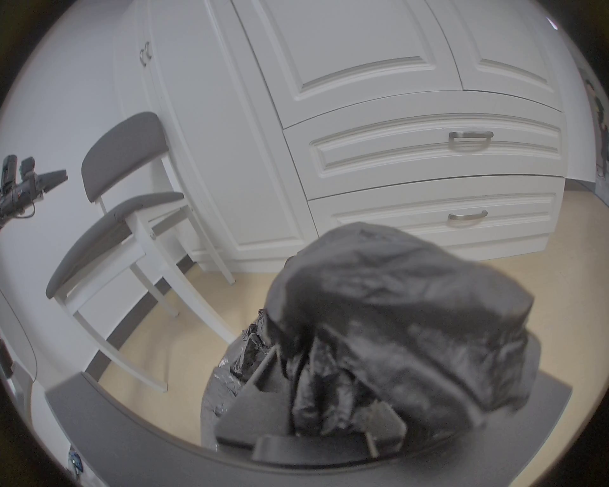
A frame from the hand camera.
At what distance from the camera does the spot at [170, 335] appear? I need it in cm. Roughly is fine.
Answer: 50 centimeters.
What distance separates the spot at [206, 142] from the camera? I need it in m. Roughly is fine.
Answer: 0.40 meters.
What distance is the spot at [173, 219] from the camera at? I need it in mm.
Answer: 494 millimeters.
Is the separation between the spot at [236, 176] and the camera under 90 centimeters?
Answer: Yes.
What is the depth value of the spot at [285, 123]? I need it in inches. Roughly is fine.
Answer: 12 inches.
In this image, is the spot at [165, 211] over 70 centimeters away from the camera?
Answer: No.
